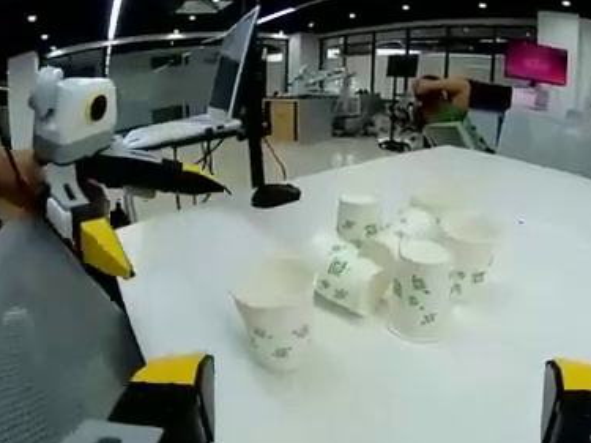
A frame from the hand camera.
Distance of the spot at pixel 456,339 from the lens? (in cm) Approximately 28.4 cm.
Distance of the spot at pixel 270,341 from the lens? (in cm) Approximately 26.0 cm.
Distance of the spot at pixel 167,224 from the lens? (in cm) Approximately 59.5 cm.
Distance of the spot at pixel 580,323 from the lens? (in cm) Approximately 25.5 cm.
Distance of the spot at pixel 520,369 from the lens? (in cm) Approximately 22.8 cm.
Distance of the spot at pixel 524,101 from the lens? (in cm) Approximately 240.9 cm.
